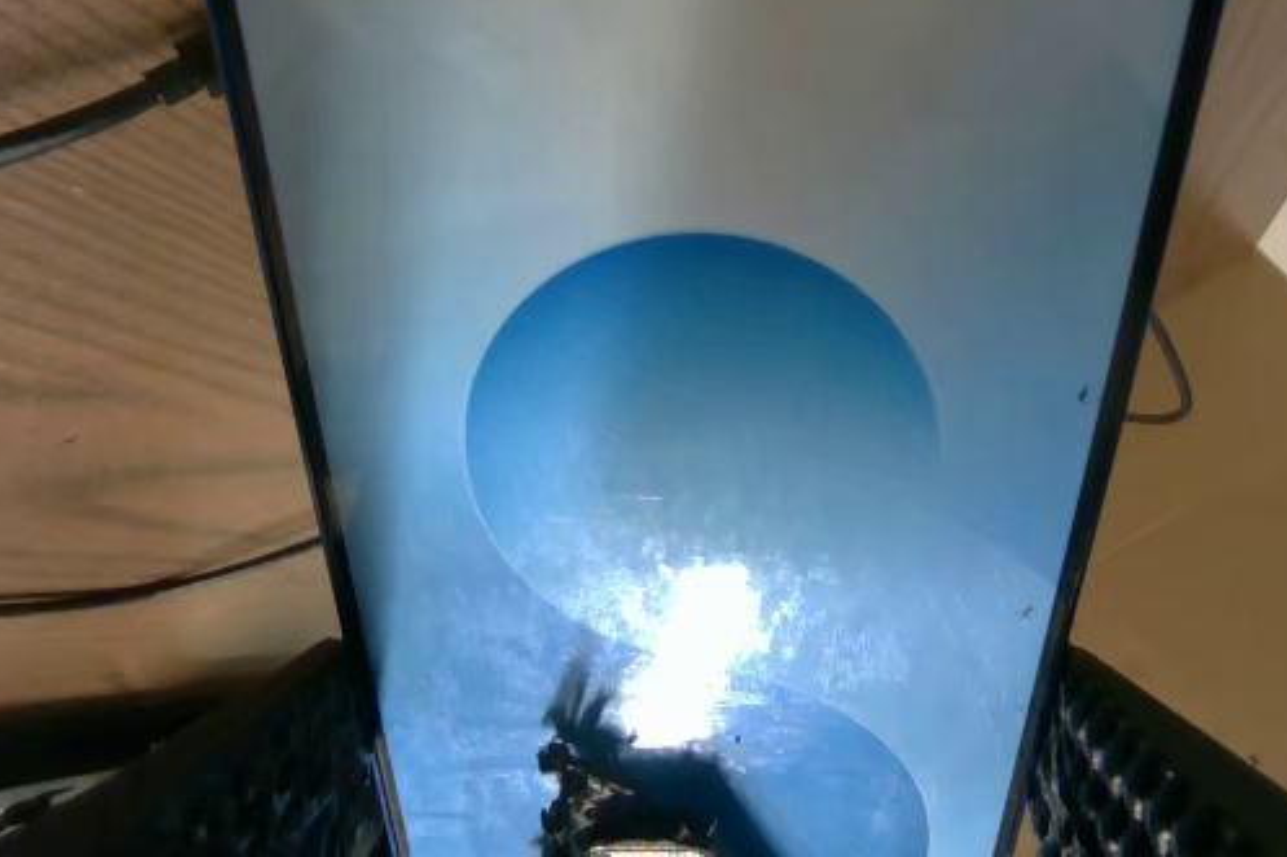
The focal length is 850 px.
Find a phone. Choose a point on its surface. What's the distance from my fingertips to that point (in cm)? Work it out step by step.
Where the fingertips would meet: at (702, 689), depth: about 9.5 cm
Phone: at (713, 185), depth: about 6.5 cm
Ahead = object depth - fingertip depth = 6.5 - 9.5 = -3.0 cm
Right of the fingertips: about 0.1 cm
Down from the fingertips: about -5.0 cm
Distance = sqrt(ahead^2 + right^2 + down^2) = sqrt((-3.0)^2 + 0.1^2 + (-5.0)^2) = 5.8 cm
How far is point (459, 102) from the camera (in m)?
0.064
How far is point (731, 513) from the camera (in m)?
0.078
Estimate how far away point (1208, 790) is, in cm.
6.3
